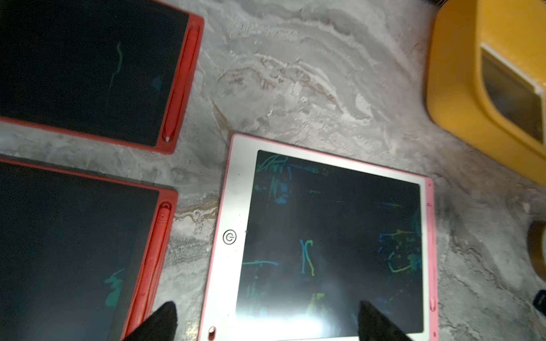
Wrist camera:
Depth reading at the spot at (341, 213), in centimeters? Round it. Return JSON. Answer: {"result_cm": 22}
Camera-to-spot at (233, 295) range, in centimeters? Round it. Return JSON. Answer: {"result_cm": 19}
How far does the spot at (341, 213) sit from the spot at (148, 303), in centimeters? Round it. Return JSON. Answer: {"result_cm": 21}
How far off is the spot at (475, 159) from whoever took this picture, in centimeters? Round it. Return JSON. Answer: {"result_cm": 28}
